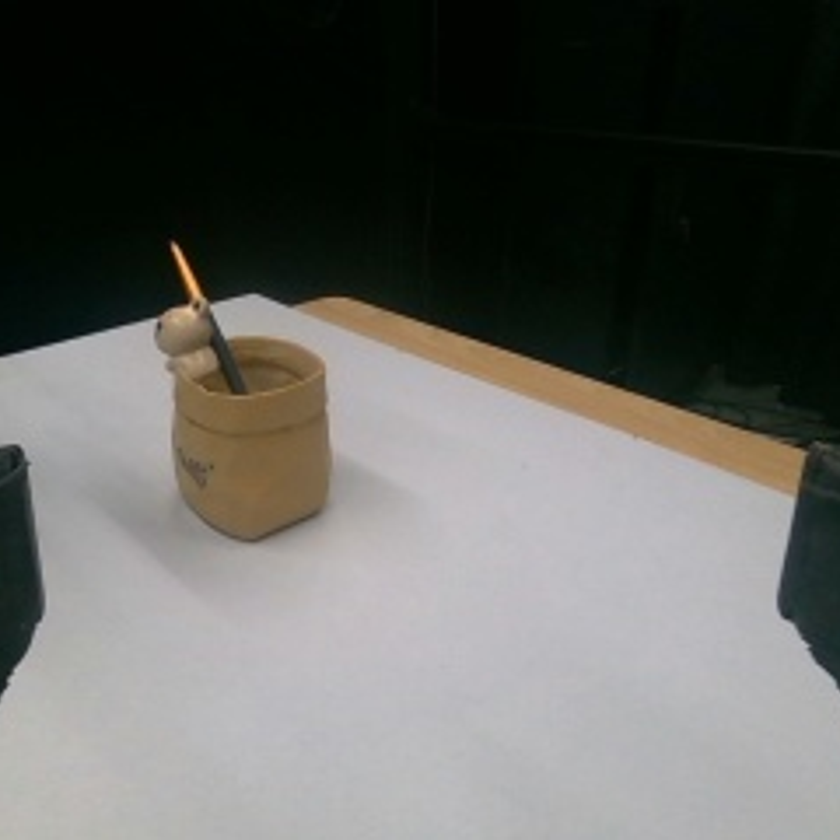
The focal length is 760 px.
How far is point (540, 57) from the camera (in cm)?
146.8
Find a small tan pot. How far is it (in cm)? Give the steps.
Position in the image: (250, 439)
Edges: (173, 437), (327, 437)
Apparent size = 327 − 173 = 154 px
Actual size ≈ 7.4 cm
Distance = focal length × actual size / apparent size = 760 × 7.4 / 154 = 36.5 cm
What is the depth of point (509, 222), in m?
1.610
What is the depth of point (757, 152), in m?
1.036
